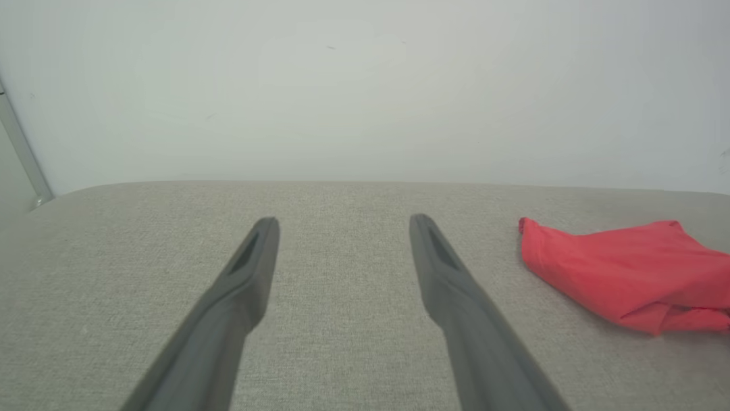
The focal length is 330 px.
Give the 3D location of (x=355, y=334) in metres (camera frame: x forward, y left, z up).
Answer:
(0.237, 0.007, -0.093)

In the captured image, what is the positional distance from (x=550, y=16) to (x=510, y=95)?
0.437ft

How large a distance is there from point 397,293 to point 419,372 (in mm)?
68

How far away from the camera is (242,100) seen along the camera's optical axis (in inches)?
22.09

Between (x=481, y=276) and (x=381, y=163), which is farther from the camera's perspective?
(x=381, y=163)

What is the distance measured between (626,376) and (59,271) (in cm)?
46.1

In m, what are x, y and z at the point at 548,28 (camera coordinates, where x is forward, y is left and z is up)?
(0.536, -0.301, 0.290)

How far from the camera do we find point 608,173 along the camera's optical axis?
0.68 m

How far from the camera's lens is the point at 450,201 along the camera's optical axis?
0.42 metres

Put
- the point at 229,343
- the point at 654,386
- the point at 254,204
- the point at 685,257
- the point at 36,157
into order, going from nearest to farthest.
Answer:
1. the point at 229,343
2. the point at 654,386
3. the point at 685,257
4. the point at 254,204
5. the point at 36,157

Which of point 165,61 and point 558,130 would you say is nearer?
point 165,61

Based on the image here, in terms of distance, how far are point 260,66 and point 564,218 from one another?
1.629 feet

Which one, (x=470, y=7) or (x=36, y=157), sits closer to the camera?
(x=470, y=7)

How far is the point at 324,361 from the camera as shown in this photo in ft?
0.72

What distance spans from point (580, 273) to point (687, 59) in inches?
23.98

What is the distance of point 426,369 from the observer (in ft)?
0.72

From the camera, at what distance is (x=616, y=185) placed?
699mm

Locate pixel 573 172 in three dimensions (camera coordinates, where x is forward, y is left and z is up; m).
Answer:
(0.675, -0.425, 0.067)

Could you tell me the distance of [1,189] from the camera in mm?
524

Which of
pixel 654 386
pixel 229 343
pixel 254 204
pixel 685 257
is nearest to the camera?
pixel 229 343

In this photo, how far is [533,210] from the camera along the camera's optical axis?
1.345 feet

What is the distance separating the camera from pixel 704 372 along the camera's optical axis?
227 millimetres

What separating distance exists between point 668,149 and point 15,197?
1253mm
